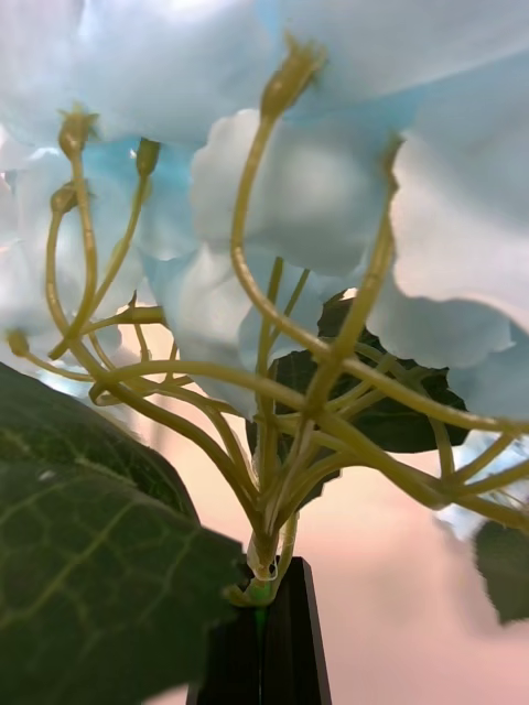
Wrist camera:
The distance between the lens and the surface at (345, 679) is 0.359 meters.
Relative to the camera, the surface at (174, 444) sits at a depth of 0.397 meters.
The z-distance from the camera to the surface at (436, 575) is 0.387 meters.
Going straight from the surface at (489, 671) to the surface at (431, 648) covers 0.054 meters.
